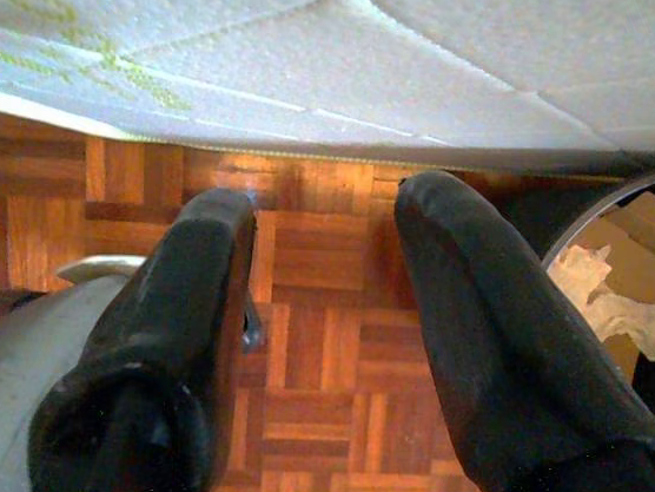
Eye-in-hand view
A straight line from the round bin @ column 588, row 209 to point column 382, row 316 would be 39.1 cm long.
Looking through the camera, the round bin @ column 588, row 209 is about 35.1 cm away.
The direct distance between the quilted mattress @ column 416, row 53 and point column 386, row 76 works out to 3.4 cm.
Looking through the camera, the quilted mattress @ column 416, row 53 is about 15.7 cm away.
